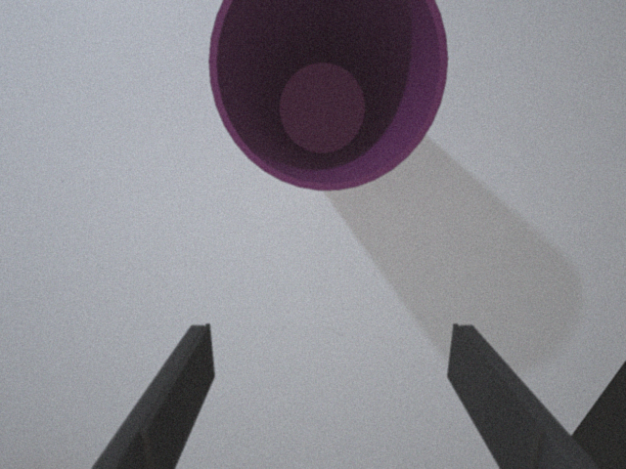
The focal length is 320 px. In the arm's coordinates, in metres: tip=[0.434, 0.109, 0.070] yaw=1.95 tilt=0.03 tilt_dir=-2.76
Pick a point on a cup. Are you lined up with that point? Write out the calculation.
Cup: at (328, 85)
Where the gripper would land: (320, 228)
Offset right in the picture ≈ 0.005 m
Offset up in the picture ≈ 0.097 m
Picture right, in the arm's axes = (cos(yaw), sin(yaw)) = (cos(1.95), sin(1.95)) = (-0.370, 0.929)
Picture up, in the arm's axes = (-sin(yaw), cos(yaw)) = (-0.929, -0.370)
Move = offset right × picture right + offset up × picture up = 0.005 × (-0.370, 0.929) + 0.097 × (-0.929, -0.370) = (-0.092, -0.031) m
Goal = tip + move = (0.434, 0.109) + (-0.092, -0.031) = (0.342, 0.078) m
Distance to move = √((-0.092)² + (-0.031)²) = 0.097 m
Lined up (within 0.02 m)? 0.097 ≥ 0.02, so no
